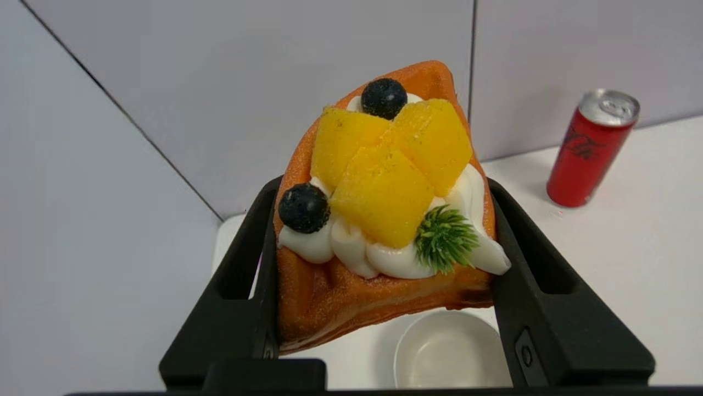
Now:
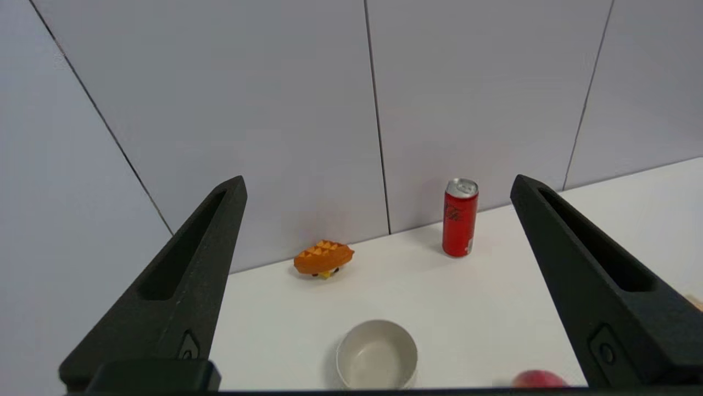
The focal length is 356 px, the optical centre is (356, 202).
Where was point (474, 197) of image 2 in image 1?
[629, 125]
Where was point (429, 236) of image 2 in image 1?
[527, 172]
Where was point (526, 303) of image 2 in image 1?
[685, 293]
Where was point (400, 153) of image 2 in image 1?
[505, 45]
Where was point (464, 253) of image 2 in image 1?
[582, 203]
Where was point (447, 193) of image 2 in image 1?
[579, 113]
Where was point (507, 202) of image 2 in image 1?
[652, 123]
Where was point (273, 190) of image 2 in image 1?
[305, 104]
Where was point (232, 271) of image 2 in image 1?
hidden
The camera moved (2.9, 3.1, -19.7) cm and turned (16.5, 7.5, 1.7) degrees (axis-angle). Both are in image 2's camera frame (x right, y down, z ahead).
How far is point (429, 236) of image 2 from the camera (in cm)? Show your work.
Same point in image 1: (527, 172)
Lens distortion: small
With the camera's turn undone = (527, 172) rotated by (-16.5, -7.5, -1.7) degrees = (475, 270)
Parallax in x = 475 - 429 = 46 px
Pixels from centre = 475 - 356 = 119 px
Depth = (focal length * move right - pixels from centre * move ahead) / parallax = (356 * 2.9 - 119 * (-19.7)) / 46 = (1032.4 - (-2344.3)) / 46 = 3376.7 / 46 = 73.4 cm
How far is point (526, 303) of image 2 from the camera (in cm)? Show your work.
Same point in image 1: (685, 293)
Lens distortion: small
With the camera's turn undone = (685, 293) rotated by (-16.5, -7.5, -1.7) degrees = (642, 387)
Parallax in x = 642 - 526 = 116 px
Pixels from centre = 642 - 356 = 286 px
Depth = (focal length * move right - pixels from centre * move ahead) / parallax = (356 * 2.9 - 286 * (-19.7)) / 116 = (1032.4 - (-5634.2)) / 116 = 6666.6 / 116 = 57.5 cm
